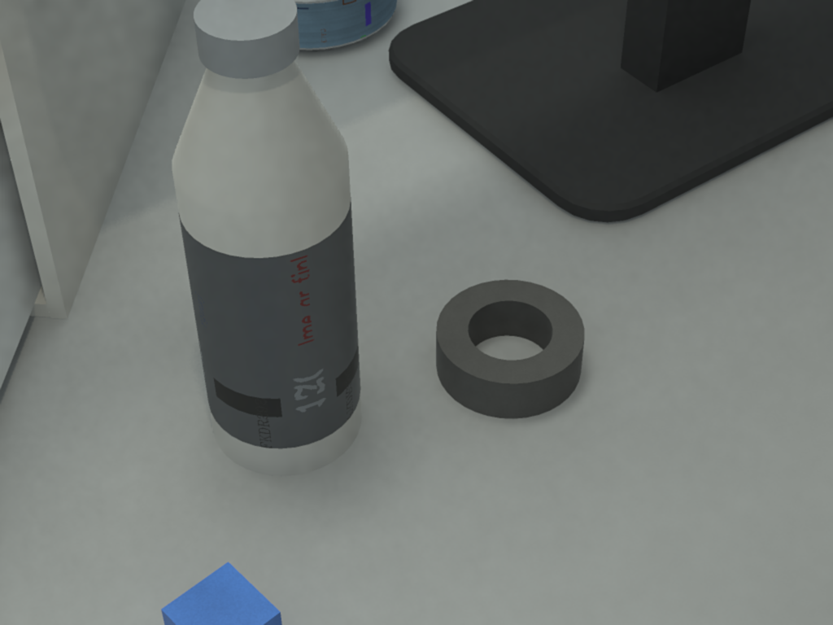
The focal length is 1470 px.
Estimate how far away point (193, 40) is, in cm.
73.1
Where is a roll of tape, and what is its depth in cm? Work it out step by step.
Position in the image: (509, 378)
Opposite edges: (436, 349), (582, 349)
Size in the image = 582 − 436 = 146 px
Physical size ≈ 5.4 cm
Depth = focal length × physical size / size in the image = 1470 × 5.4 / 146 = 54.4 cm
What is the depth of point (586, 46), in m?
0.706
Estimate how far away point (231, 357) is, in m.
0.490
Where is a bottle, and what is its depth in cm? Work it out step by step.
Position in the image: (268, 245)
Opposite edges: (183, 241), (352, 231)
Size in the image = √((352 − 183)² + (241 − 231)²) = 169 px
Physical size ≈ 5.4 cm
Depth = focal length × physical size / size in the image = 1470 × 5.4 / 169 = 47.0 cm
